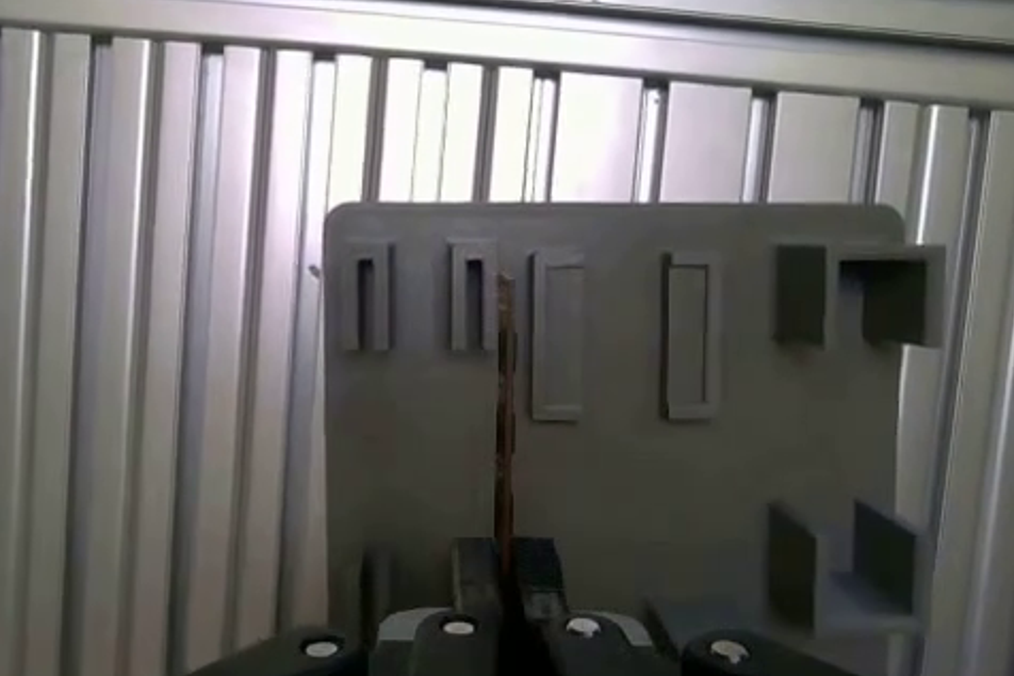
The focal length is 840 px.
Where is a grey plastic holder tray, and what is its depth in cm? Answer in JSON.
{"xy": [708, 374], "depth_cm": 29.2}
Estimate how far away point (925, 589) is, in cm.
27.0
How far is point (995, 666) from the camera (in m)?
0.32
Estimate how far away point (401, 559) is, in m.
0.30
